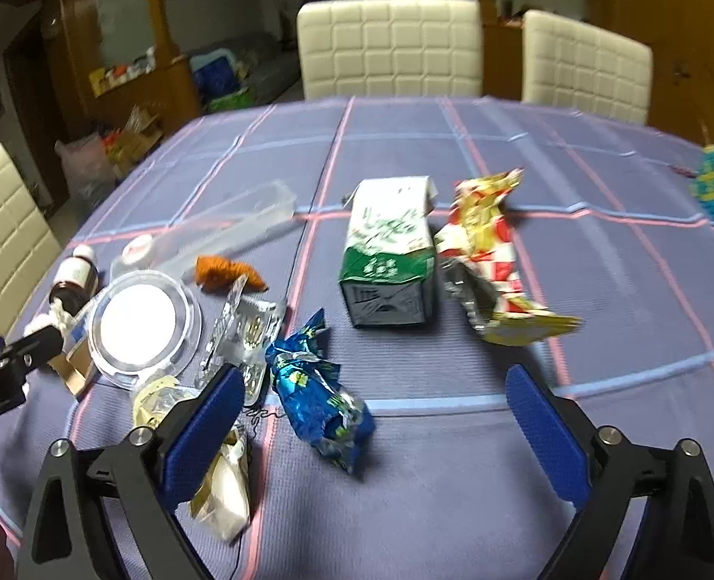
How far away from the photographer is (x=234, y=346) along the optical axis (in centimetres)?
18.2

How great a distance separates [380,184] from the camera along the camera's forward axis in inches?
8.89

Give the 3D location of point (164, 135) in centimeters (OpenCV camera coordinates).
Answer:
(-138.9, -107.5, 189.3)

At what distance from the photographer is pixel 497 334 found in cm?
13.2

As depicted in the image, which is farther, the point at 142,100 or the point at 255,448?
the point at 142,100

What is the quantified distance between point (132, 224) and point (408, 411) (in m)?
0.346

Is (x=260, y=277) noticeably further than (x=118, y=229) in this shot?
No

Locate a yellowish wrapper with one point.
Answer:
[220,482]

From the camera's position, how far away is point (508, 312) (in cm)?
12.5

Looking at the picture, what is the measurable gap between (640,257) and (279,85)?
3996 mm

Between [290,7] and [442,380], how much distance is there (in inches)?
246.46

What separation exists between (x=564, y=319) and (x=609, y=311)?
103 mm

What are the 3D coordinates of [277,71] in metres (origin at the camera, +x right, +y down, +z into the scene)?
(-0.945, -2.470, 3.110)

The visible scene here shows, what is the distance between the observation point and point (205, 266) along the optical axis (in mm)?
210

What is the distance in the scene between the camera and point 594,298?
0.611 ft

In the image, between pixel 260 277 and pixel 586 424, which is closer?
pixel 586 424

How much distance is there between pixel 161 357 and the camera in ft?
0.614

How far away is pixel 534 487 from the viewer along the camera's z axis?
0.392 feet
